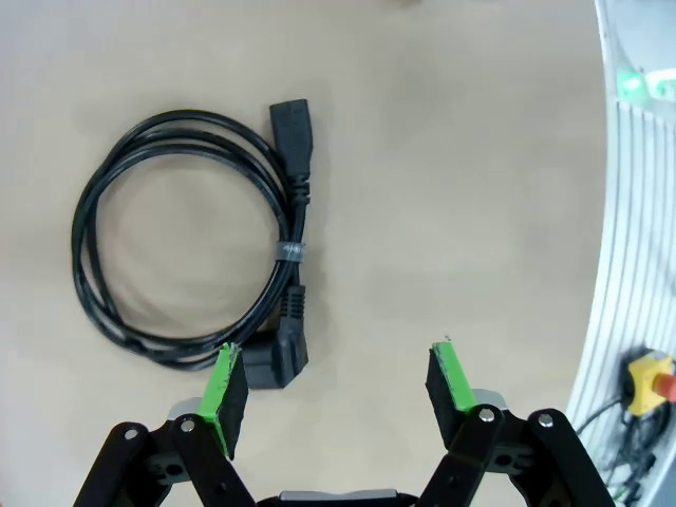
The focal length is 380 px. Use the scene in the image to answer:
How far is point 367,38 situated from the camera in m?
0.222

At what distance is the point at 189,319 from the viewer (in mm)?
239

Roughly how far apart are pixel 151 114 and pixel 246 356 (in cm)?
16.5

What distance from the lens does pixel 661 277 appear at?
1.443 ft

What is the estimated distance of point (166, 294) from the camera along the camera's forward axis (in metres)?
0.235

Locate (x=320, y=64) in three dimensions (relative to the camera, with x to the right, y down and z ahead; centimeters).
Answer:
(-1.0, -12.5, 22.2)

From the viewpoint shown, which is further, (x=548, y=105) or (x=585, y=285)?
(x=585, y=285)

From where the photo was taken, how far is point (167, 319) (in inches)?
9.36

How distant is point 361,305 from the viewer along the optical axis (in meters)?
0.248

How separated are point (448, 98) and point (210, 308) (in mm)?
209

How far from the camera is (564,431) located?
0.086 metres

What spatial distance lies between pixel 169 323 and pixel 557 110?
31.8cm

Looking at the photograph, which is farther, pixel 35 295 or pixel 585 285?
pixel 585 285

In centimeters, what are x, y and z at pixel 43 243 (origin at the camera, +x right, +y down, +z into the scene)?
(-21.3, -1.3, 22.1)

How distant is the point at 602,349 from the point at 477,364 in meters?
0.334

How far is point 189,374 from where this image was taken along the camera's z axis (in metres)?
0.245
